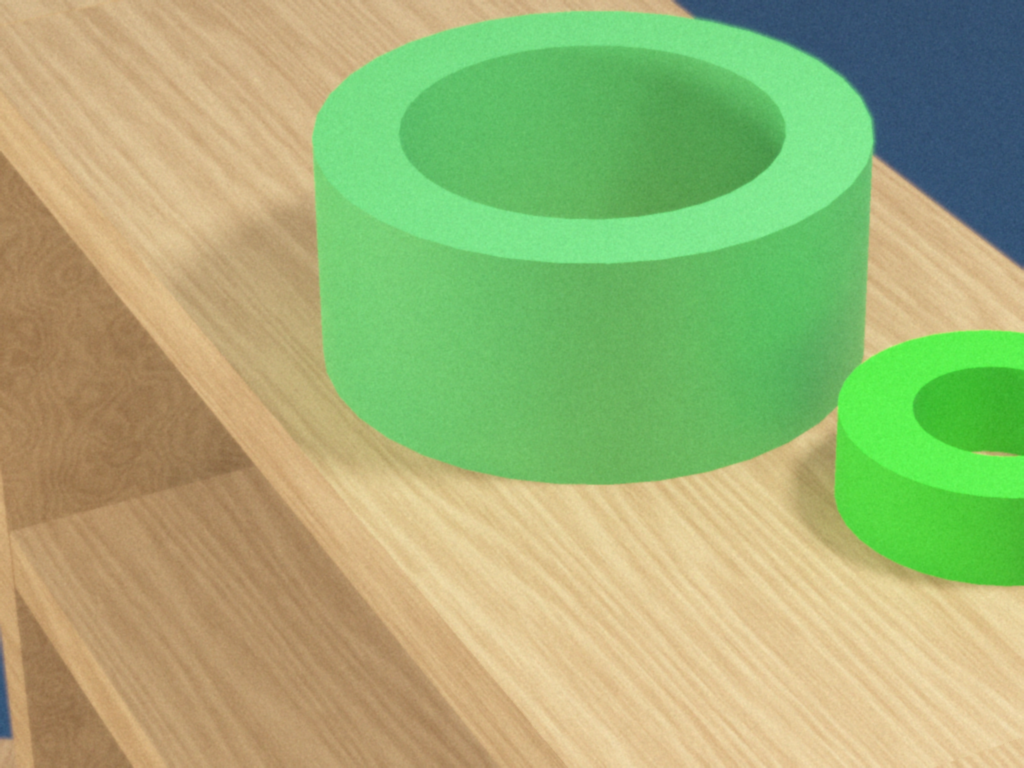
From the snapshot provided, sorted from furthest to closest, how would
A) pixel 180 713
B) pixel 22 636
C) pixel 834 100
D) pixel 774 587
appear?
pixel 22 636 > pixel 180 713 > pixel 834 100 > pixel 774 587

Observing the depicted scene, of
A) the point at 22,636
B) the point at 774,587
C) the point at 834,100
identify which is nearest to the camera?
the point at 774,587

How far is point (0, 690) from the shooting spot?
2.315 metres

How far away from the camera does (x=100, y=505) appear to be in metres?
0.899

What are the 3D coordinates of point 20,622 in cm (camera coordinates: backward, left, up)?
(-90.5, 13.2, -6.4)

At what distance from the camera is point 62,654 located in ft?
2.852

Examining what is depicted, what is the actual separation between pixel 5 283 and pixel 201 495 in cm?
8.7

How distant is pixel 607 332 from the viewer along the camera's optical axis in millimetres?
621

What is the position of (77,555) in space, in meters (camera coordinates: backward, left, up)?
(-0.880, 0.114, -0.045)

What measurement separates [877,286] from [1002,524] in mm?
112

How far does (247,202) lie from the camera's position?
2.424 ft

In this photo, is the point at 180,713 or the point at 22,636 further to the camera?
the point at 22,636

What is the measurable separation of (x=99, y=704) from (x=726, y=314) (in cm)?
28.0

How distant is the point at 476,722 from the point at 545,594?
2.7 cm

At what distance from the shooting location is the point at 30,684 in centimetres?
91.6

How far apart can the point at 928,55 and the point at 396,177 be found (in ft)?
8.400

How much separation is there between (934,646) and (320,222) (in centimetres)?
15.1

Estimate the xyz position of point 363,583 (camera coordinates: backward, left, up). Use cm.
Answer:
(-63.7, 2.8, -3.8)

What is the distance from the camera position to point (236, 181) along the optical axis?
748mm

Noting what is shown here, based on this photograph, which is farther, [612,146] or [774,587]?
[612,146]

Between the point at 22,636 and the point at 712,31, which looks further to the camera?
the point at 22,636

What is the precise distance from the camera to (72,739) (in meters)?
0.931

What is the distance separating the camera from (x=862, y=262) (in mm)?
657
